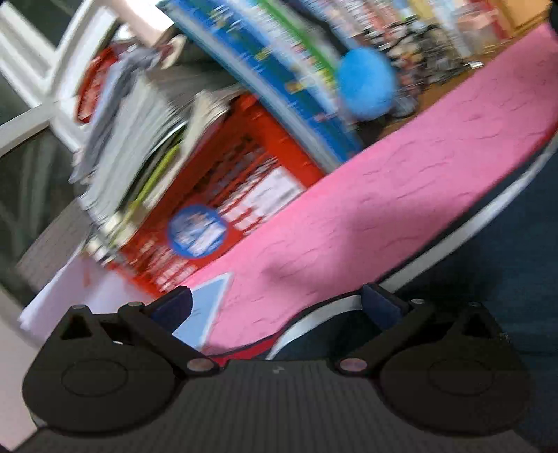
camera to the red crate @ <223, 195> distance pls
Report lengths in m. -> Estimated at 0.310 metres.
So how far away from us is the surface at <167, 307> in this picture, in m? -> About 0.105 metres.
If I'm looking through this camera, how far away is the blue plush ball @ <366, 84>, in m? -> 0.213 metres or so.
Range to the surface at <292, 265>, in m? -> 0.235 metres.
Quick one: depth of the surface at <392, 218>, in m? -> About 0.178 metres from the camera.
distance from camera to the surface at <303, 287>, in m? -> 0.201 metres from the camera.
